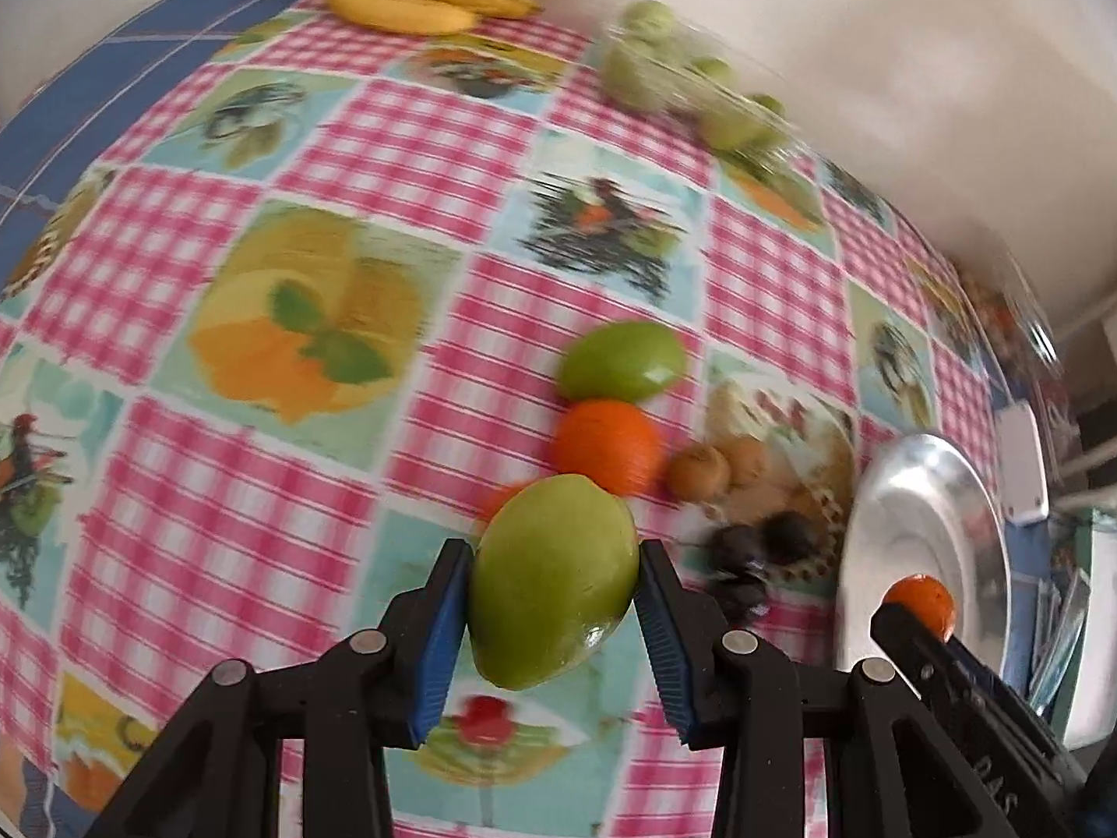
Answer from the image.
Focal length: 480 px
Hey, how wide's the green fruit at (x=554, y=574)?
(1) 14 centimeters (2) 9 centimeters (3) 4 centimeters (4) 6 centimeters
3
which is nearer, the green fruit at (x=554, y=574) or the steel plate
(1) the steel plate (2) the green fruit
2
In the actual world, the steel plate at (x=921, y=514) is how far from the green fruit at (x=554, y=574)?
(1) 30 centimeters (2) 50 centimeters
1
